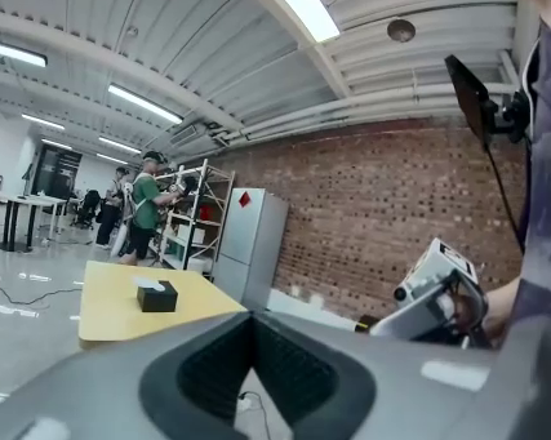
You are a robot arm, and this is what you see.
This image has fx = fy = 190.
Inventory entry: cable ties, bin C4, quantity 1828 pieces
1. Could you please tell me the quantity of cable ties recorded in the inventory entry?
1828 pieces
2. Pick the nearer of the surface at column 143, row 194 and the box at column 156, row 298.
The box at column 156, row 298
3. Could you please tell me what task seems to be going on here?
Possibly handling items with hand-held grippers
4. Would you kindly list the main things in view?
Yellow table, small dark box, fridge, shelving, people, brick wall, ceiling lights
5. Quick one: depth of the surface at column 323, row 250?
Around 2.21m
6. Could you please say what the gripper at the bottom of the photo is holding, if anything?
Nothing that can be seen
